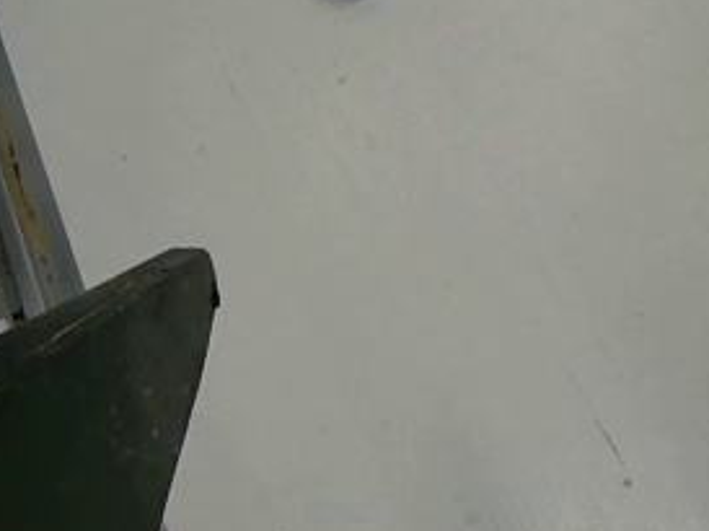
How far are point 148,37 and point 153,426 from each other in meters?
0.339

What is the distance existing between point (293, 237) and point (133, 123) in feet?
0.324

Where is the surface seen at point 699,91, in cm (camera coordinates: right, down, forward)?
(11.7, -5.8, 32.8)

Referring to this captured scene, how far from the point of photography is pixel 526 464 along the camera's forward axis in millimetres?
330

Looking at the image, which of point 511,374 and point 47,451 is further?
point 511,374

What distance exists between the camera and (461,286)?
35.4cm

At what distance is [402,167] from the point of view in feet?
1.232

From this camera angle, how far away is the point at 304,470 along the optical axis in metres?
0.367

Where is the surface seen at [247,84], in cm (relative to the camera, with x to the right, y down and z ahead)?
(-4.3, -7.4, 41.8)

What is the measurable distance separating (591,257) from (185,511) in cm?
17.2

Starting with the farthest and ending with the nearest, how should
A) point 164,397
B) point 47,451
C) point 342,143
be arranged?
point 342,143
point 164,397
point 47,451

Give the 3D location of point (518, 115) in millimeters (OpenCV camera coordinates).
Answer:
(59, -54, 358)

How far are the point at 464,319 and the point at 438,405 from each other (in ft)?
0.098

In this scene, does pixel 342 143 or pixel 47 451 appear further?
pixel 342 143

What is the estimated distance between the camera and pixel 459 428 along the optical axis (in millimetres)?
343

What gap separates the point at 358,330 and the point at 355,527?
66 mm

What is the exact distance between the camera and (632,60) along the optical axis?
34.1 centimetres

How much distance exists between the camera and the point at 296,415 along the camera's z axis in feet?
1.225

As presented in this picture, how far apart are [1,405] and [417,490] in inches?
10.21

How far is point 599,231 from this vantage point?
1.097 feet

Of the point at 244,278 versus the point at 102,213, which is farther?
the point at 102,213

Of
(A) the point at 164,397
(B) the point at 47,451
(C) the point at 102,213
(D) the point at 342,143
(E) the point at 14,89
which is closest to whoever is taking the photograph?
(B) the point at 47,451

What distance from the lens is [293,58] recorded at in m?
0.410
